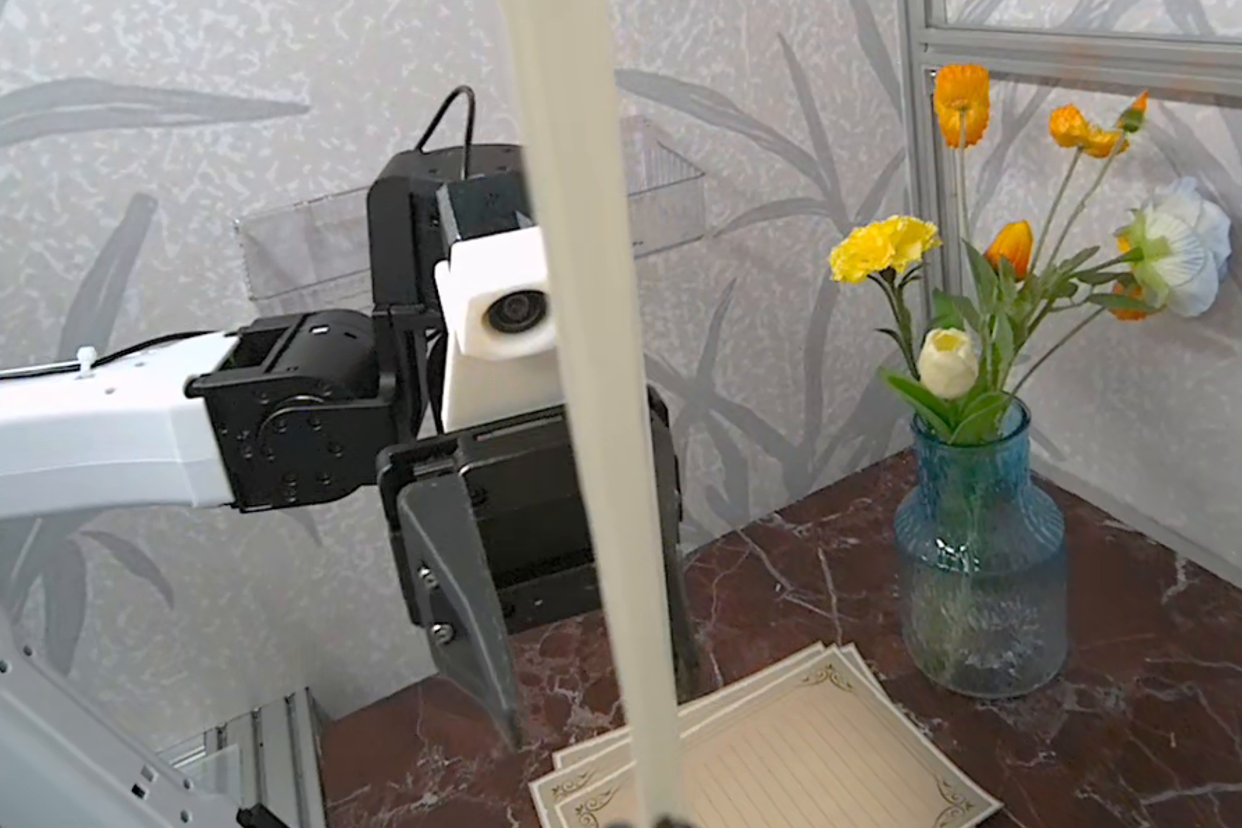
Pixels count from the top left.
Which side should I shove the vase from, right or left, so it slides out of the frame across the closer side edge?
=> left
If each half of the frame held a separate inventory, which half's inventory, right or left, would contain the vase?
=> right
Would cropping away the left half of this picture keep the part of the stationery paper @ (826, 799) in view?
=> yes
